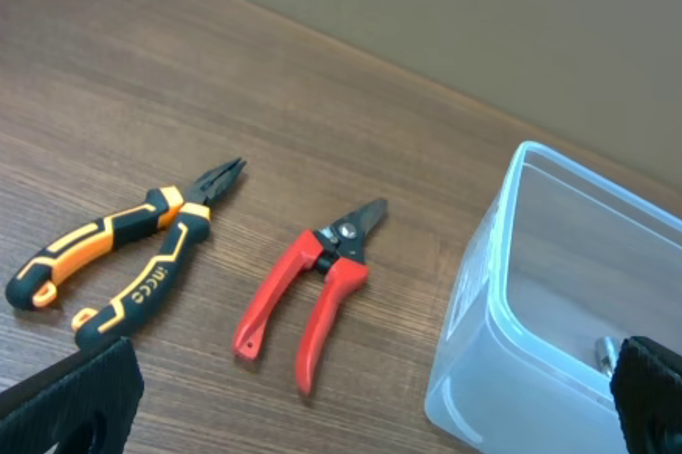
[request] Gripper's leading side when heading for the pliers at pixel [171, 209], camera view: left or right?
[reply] Left
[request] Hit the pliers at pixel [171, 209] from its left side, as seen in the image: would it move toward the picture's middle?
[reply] Yes
